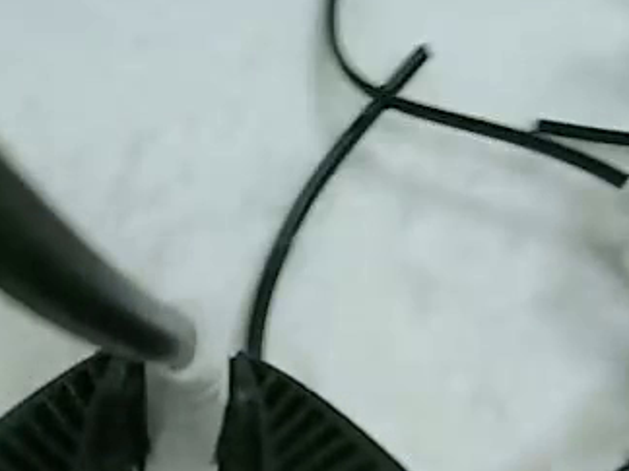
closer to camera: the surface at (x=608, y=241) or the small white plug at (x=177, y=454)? small white plug at (x=177, y=454)
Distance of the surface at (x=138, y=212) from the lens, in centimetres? 25
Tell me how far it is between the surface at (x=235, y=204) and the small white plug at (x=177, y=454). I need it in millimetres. 126
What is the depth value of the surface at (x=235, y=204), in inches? 10
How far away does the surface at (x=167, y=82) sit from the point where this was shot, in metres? 0.28
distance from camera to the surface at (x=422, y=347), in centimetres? 21
